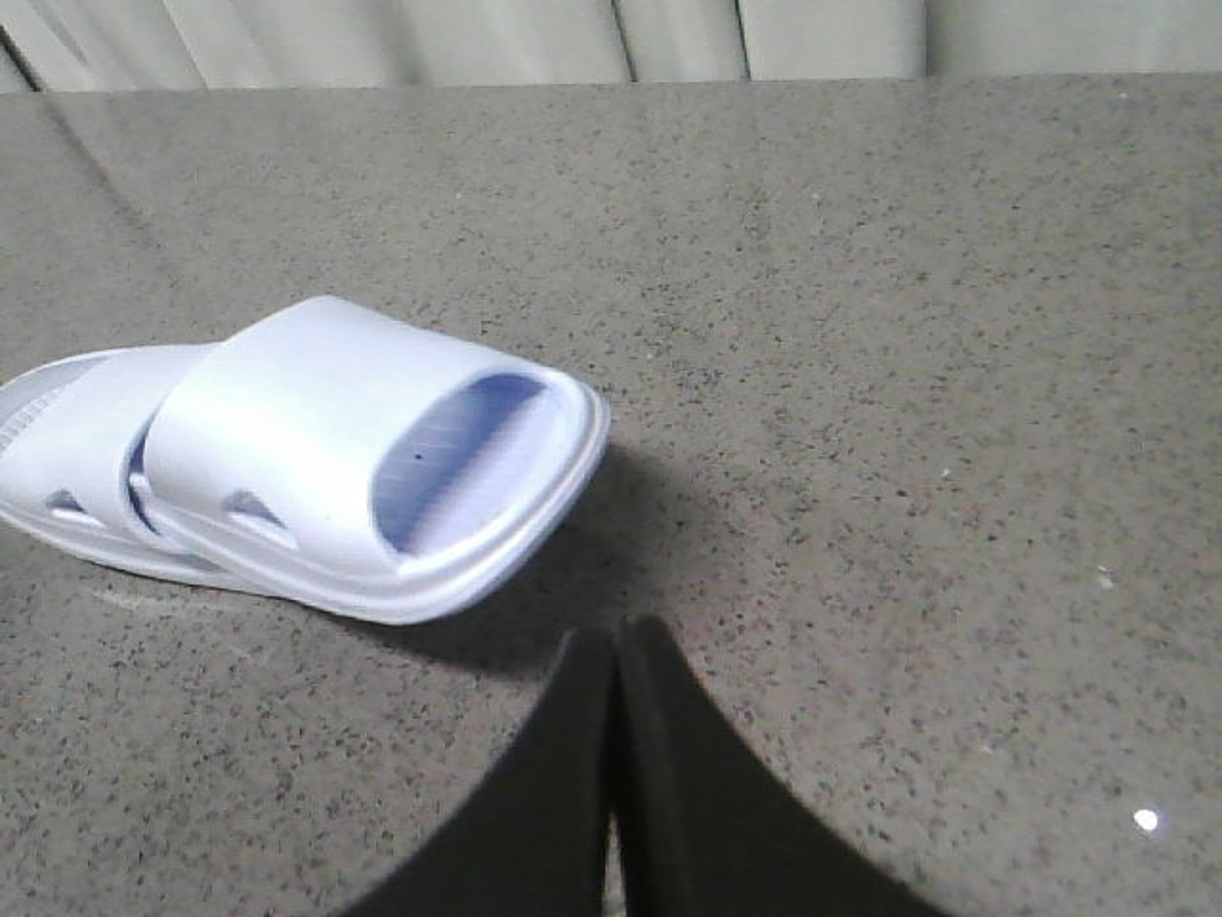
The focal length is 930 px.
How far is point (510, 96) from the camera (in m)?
0.59
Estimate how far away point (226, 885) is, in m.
0.26
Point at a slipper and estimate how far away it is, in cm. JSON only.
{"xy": [354, 463], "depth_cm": 24.6}
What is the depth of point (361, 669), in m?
0.31
